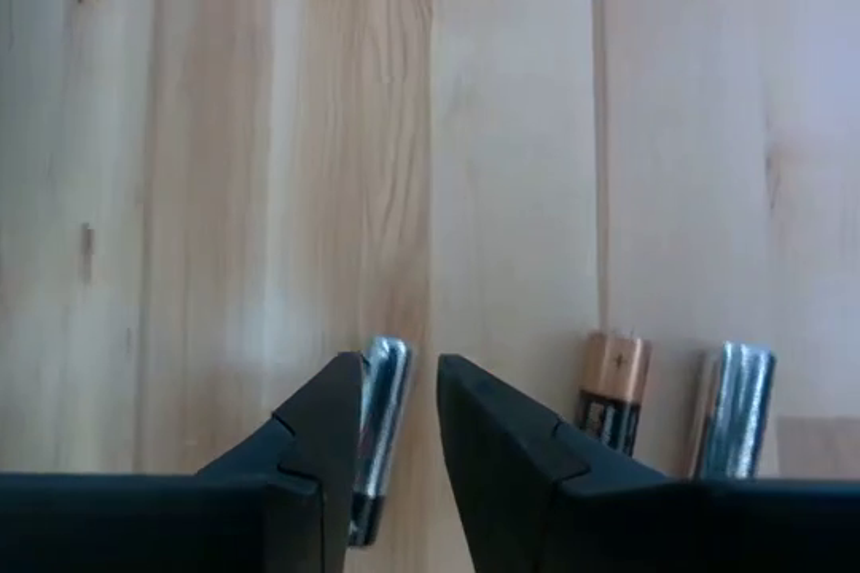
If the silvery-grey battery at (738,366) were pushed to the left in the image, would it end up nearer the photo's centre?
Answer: yes
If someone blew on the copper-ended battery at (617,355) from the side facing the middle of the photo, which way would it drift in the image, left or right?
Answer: right
